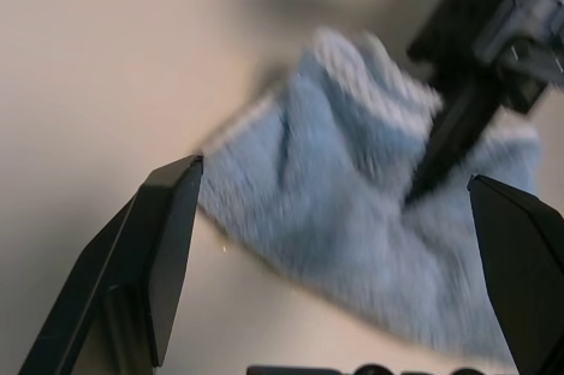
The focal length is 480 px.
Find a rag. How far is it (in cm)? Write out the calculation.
Pixel: (333, 207)
Edge pixels: (332, 301), (432, 122)
Span in pixels = √((432 − 332)² + (301 − 122)²) = 205 px
Real span ≈ 9.1 cm
Distance = focal length × real span ÷ span in pixels = 480 × 9.1 ÷ 205 = 21.3 cm
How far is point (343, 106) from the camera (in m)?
0.210
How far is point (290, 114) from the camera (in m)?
0.211
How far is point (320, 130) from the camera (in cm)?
20.8
